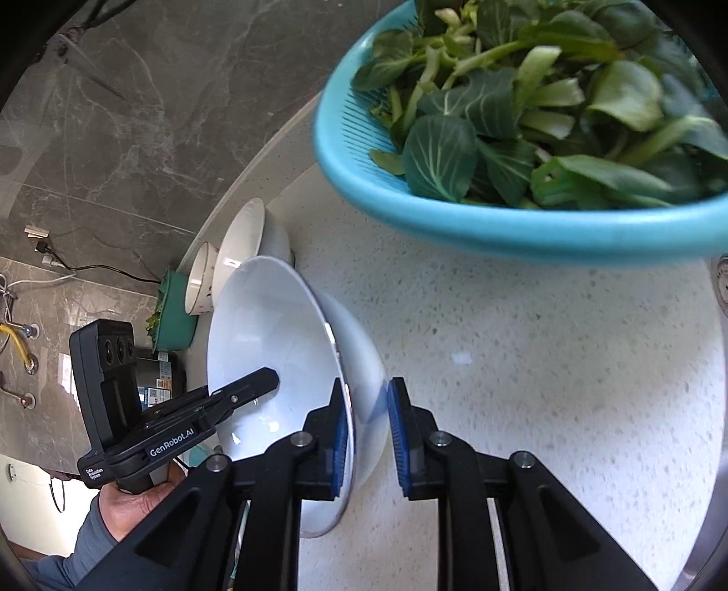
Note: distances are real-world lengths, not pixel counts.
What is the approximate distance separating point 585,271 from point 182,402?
257 mm

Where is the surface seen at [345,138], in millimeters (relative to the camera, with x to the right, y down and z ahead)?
(-9, -83, 116)

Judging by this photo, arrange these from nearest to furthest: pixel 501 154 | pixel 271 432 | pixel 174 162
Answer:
pixel 501 154, pixel 271 432, pixel 174 162

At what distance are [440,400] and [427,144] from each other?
4.65 inches

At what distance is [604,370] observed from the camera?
8.5 centimetres

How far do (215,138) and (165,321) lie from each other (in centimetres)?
37.2

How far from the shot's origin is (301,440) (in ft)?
0.24

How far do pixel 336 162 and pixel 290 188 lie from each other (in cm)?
26.4

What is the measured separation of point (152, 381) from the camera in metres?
0.47

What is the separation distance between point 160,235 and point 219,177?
20.8 centimetres

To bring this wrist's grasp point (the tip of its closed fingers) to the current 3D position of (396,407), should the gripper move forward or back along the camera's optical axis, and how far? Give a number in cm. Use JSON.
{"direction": "back", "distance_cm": 3.5}

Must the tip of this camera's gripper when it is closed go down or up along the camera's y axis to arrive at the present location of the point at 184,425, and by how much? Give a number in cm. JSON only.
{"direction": "down", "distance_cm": 3.7}

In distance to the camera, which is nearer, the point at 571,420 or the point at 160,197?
the point at 571,420

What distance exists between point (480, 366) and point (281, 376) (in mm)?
138

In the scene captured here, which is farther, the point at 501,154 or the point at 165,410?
the point at 165,410

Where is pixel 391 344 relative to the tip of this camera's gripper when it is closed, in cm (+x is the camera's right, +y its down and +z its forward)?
(1.4, -1.8, 3.9)

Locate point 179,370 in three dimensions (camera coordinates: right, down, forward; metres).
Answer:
(-0.414, 0.125, 0.525)

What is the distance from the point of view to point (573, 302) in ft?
0.33

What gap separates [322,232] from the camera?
0.25 m

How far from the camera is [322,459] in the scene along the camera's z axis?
0.229 ft

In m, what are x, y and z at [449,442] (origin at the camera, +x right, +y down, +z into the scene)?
(0.024, 0.037, 0.074)

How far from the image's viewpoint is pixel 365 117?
13.6 cm

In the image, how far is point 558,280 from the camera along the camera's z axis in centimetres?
10.9

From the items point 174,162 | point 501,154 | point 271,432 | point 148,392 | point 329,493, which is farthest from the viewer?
point 148,392

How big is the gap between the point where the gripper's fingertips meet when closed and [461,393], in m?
0.05

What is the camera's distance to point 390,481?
0.15 m
